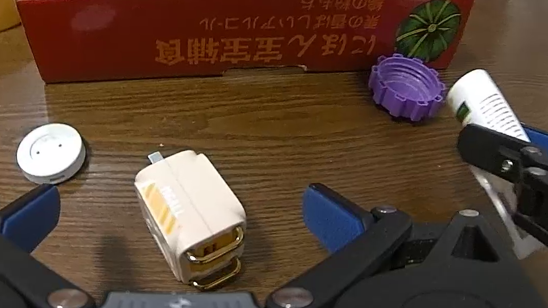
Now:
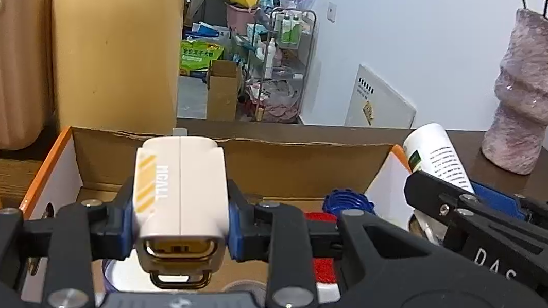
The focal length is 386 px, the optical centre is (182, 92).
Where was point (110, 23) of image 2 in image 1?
out of view
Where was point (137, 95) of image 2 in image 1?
out of view
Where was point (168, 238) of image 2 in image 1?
moved
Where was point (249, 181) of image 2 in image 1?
out of view
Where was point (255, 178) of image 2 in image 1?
out of view
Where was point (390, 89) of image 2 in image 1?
out of view
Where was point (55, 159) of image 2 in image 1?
out of view
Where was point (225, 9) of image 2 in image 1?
out of view
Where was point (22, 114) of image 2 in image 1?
out of view
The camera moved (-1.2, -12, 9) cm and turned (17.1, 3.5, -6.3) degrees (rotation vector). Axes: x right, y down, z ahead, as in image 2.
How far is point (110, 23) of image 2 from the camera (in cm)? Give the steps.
Same point in image 1: out of view, so can't triangulate
Estimated depth ≈ 35.0 cm
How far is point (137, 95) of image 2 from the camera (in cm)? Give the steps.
Same point in image 1: out of view, so can't triangulate
Estimated depth ≈ 38.4 cm
